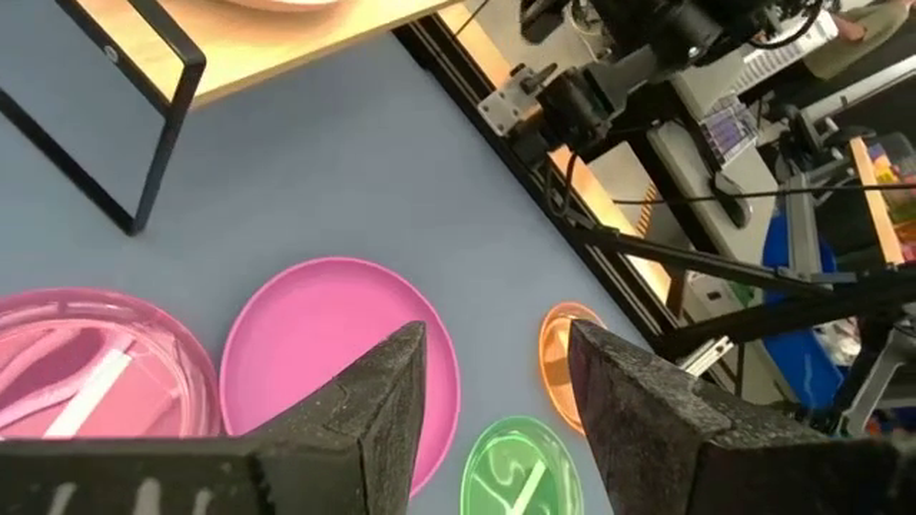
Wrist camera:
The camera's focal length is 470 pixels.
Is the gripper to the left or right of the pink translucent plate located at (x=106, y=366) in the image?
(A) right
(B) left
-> (A) right
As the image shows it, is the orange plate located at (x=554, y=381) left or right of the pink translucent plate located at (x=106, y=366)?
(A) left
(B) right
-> (B) right
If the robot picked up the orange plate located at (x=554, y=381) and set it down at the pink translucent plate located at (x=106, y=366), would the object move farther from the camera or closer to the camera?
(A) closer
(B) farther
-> (A) closer
